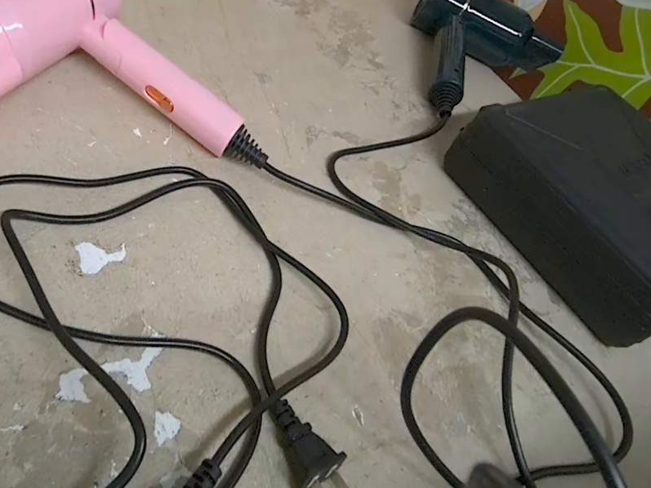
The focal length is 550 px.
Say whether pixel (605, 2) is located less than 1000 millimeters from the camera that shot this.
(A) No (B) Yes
B
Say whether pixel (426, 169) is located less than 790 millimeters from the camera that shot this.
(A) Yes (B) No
A
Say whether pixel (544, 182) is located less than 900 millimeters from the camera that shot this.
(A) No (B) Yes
B
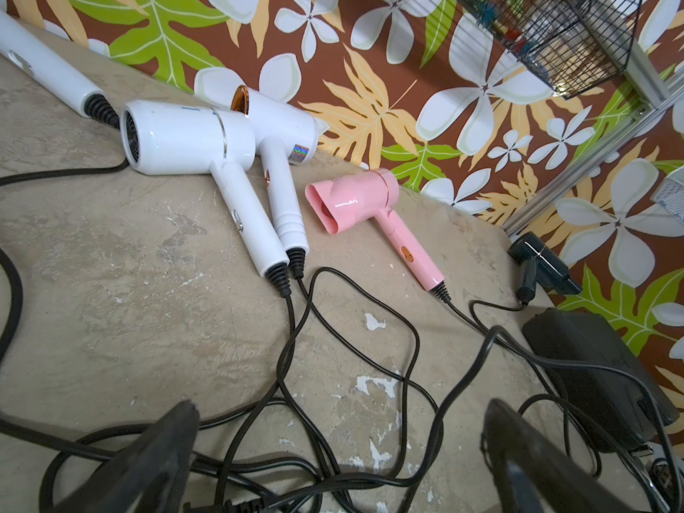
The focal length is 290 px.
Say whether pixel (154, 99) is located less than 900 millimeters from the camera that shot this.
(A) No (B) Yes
B
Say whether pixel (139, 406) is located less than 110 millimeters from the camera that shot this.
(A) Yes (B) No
B
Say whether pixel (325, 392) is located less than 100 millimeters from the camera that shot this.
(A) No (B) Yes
A
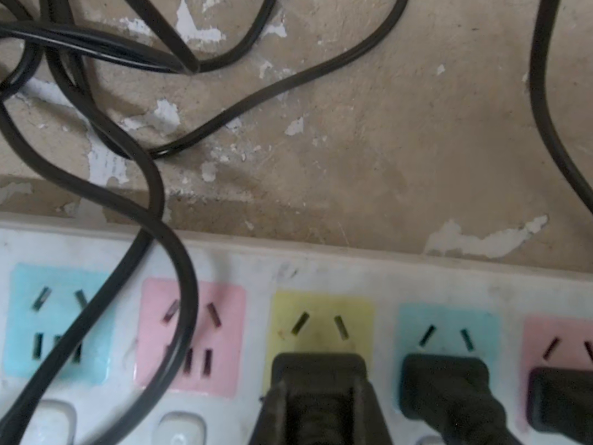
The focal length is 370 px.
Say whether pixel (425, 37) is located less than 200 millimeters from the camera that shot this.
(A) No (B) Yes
B
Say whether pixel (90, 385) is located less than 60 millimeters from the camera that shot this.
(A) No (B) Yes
A
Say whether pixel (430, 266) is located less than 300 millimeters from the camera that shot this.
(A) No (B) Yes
B
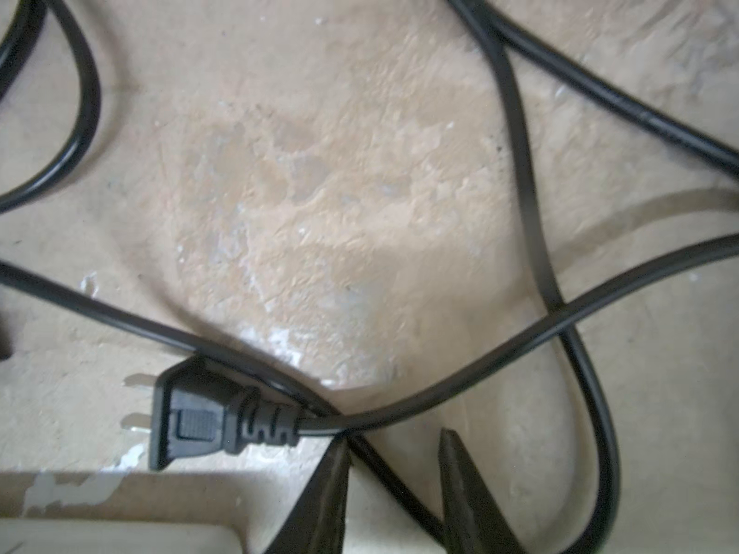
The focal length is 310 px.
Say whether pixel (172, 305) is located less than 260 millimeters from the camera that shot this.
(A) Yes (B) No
A
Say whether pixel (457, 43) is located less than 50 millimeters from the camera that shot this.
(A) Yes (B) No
B
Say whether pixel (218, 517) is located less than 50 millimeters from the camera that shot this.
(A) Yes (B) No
B
